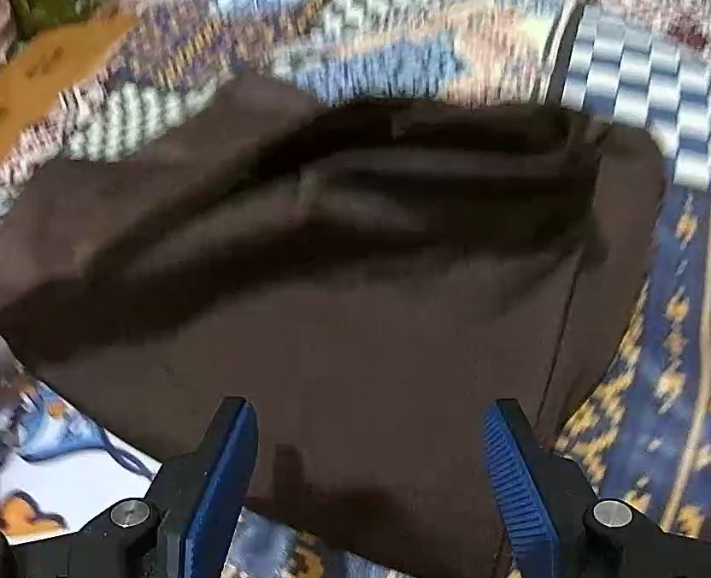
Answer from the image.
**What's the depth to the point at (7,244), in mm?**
177 mm

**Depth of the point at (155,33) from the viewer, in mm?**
510 mm

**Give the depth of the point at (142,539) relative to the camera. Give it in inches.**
3 in

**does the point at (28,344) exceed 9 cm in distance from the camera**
yes

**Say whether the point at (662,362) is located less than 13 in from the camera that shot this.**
yes

